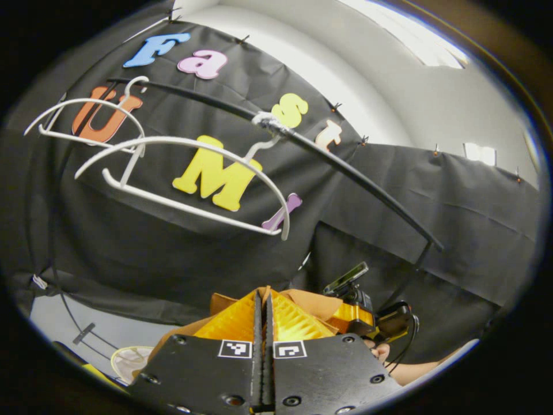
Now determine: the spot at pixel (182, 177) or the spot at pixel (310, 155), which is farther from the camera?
The spot at pixel (310, 155).
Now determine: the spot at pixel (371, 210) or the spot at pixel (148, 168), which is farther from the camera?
The spot at pixel (371, 210).
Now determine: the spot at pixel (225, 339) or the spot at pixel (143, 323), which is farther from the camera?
The spot at pixel (143, 323).
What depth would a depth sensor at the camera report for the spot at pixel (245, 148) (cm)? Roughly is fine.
76 centimetres.
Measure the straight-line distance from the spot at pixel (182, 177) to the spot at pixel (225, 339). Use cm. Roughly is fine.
71 centimetres.
